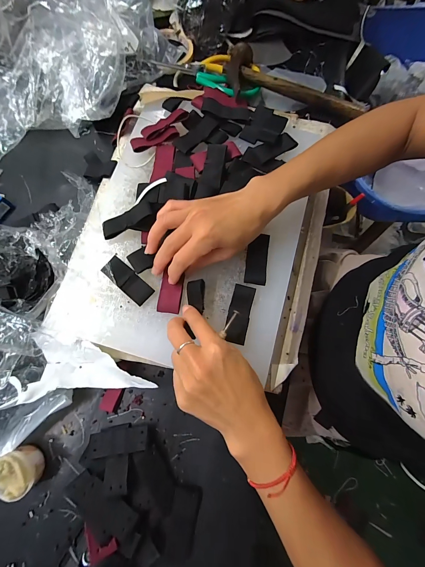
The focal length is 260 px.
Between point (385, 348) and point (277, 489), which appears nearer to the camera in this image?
point (277, 489)

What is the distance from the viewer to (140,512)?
27.8 centimetres

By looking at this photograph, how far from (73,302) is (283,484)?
27.8 centimetres

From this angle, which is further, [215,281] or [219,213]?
[215,281]

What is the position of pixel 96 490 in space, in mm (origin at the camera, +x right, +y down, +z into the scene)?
(-121, 215, 273)

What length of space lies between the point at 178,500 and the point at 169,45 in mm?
643

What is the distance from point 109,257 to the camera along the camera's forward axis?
12.51 inches

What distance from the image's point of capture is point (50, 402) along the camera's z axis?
0.294 metres

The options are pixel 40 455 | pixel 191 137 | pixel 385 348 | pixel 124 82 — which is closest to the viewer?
pixel 385 348

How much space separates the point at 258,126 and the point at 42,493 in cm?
52.4

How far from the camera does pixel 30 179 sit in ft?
1.315

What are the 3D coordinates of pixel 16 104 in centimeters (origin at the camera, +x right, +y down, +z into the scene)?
(-28.2, -25.7, 37.7)

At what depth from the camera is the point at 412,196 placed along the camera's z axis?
0.638m

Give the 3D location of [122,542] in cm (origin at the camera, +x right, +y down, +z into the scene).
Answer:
(-9.0, 25.8, 26.1)

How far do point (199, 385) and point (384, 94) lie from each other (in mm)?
829

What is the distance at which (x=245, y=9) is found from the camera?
17.62 inches

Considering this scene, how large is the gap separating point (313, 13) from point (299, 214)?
1.332 ft

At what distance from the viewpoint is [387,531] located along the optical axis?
887 mm

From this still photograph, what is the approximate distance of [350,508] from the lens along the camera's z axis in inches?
36.15

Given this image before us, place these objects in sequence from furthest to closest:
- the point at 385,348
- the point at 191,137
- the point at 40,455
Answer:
the point at 191,137 > the point at 40,455 > the point at 385,348

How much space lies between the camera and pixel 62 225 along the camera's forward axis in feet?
1.021

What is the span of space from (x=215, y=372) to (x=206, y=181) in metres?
0.229
